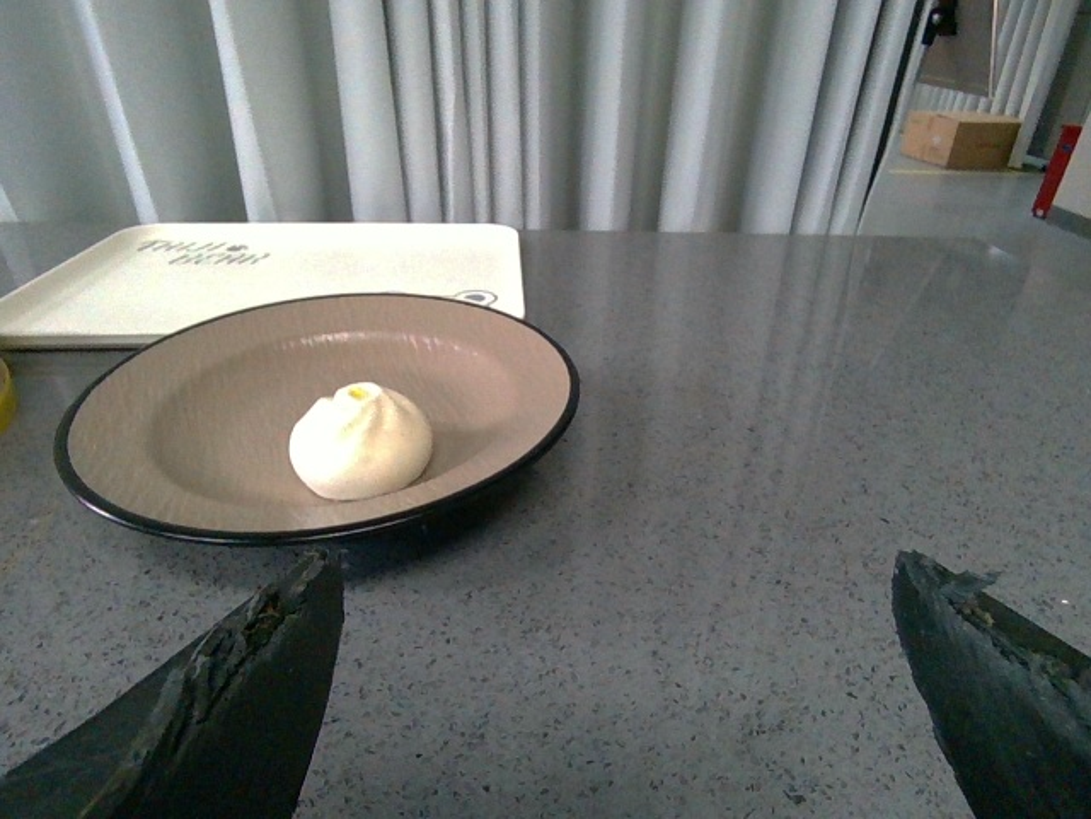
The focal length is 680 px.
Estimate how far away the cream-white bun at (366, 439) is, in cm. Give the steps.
Physical span ~ 5.6 cm
Endpoints: (294, 467), (426, 418)
Apparent span = sqrt((426 - 294)**2 + (467 - 418)**2) = 141 px
Distance from the camera = focal length * physical span / apparent span = 680 * 5.6 / 141 = 27.0 cm
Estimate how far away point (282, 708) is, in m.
0.082
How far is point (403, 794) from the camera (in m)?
0.195
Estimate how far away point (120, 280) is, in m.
0.562
